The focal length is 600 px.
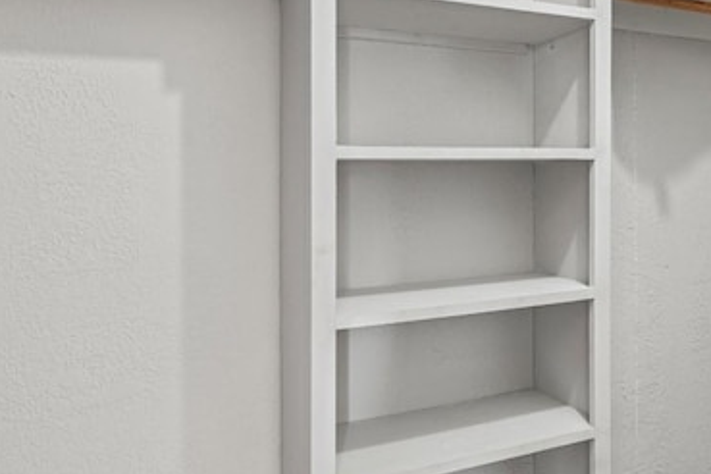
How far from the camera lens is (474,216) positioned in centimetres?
161

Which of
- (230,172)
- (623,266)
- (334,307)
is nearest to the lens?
(334,307)

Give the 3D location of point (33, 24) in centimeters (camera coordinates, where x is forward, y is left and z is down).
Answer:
(123, 65, -44)

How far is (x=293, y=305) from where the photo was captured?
130 cm

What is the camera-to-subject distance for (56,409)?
1.31 meters

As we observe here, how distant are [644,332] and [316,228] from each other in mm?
1245

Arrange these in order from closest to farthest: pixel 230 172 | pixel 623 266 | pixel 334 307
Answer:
pixel 334 307
pixel 230 172
pixel 623 266

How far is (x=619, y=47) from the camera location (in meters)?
1.74

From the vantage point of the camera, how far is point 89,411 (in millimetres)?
1329

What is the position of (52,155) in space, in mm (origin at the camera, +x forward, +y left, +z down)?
(1268, 620, -172)

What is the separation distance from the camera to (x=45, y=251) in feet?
4.18

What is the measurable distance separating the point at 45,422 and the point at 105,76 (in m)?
0.73

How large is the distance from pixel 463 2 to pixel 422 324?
81 centimetres

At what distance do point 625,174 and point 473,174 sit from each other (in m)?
0.55

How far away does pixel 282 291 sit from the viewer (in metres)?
1.42

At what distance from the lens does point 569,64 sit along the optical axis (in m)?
1.44

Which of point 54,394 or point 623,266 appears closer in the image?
point 54,394

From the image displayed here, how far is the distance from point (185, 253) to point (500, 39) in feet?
3.16

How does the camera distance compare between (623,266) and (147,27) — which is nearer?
(147,27)

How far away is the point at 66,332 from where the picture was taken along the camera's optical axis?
1301mm

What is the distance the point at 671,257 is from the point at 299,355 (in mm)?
1302

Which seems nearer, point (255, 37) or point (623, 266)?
point (255, 37)

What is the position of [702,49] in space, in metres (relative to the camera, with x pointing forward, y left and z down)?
(1.86, -1.14, -0.62)
